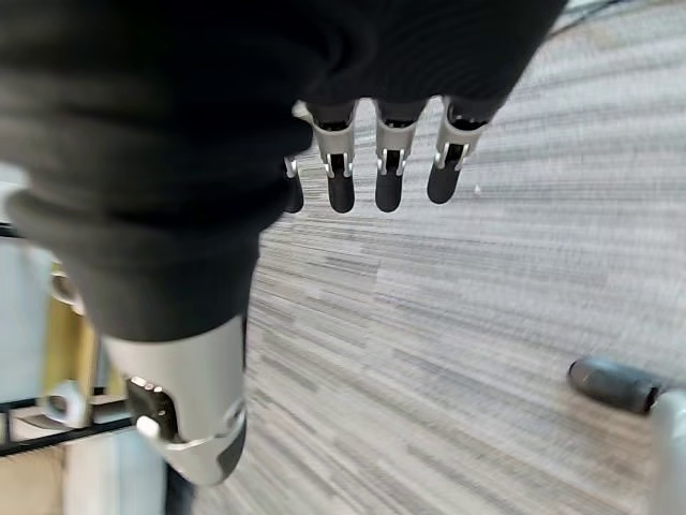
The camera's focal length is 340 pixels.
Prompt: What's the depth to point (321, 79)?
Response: roughly 6.2 cm

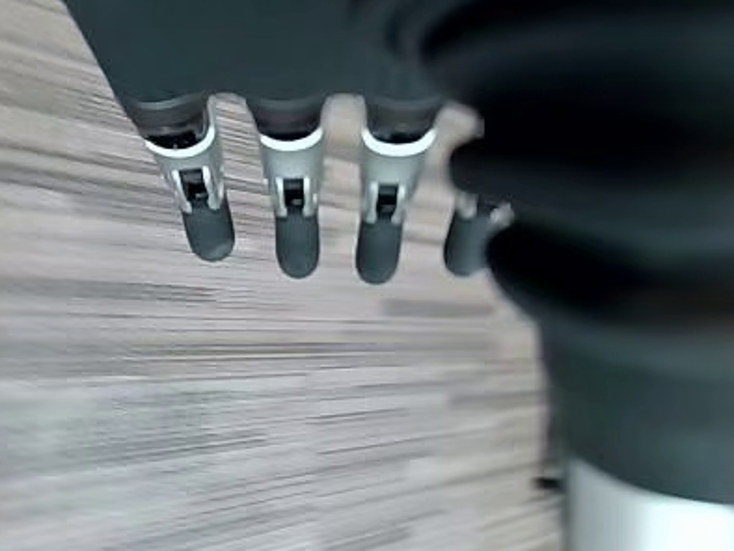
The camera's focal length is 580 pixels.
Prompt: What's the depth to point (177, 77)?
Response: roughly 9.3 cm

